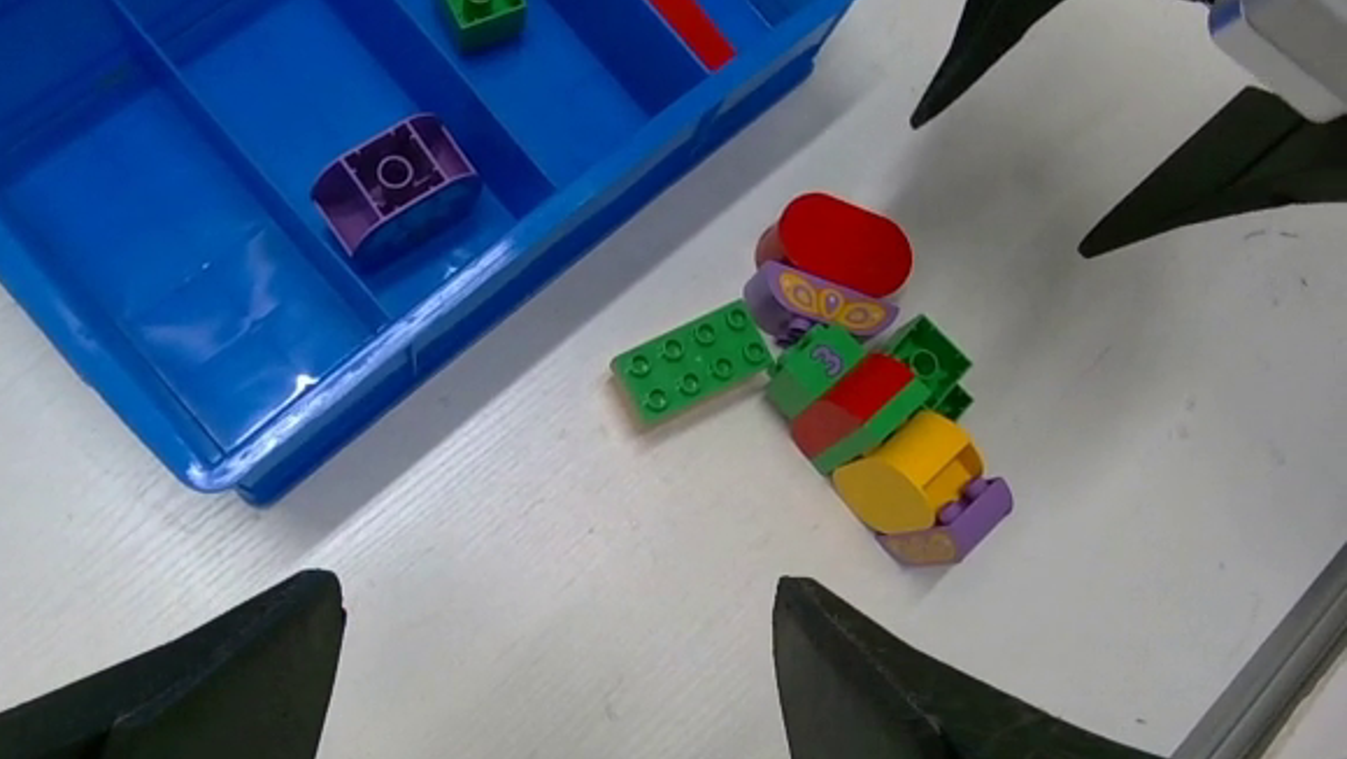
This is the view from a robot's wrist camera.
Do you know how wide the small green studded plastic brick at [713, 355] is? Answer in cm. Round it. I'd say 3 cm.
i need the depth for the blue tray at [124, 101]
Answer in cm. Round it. 38 cm.
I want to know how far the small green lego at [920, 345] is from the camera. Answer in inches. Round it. Somewhere near 16 in.
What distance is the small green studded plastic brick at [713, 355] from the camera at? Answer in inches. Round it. About 15 in from the camera.
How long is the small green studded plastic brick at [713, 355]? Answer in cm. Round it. I'd guess 6 cm.
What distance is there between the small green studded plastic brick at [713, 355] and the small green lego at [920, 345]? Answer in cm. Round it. approx 9 cm
